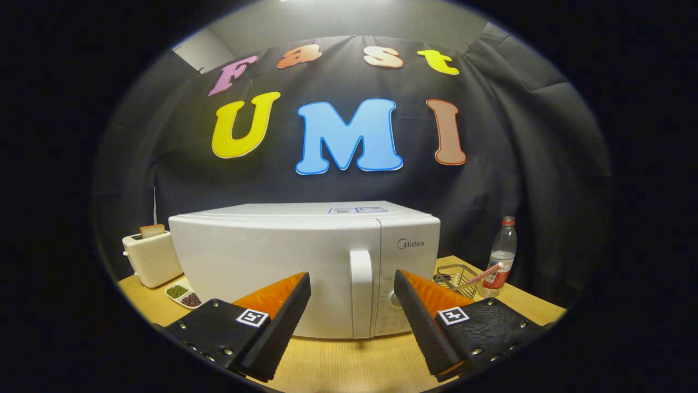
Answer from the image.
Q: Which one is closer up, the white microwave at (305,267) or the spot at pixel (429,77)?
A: the white microwave at (305,267)
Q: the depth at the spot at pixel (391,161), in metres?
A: approximately 0.541 m
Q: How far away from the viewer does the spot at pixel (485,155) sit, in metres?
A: approximately 0.518 m
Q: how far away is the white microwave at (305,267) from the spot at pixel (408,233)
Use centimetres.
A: approximately 10.9 cm
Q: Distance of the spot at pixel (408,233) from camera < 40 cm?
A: yes
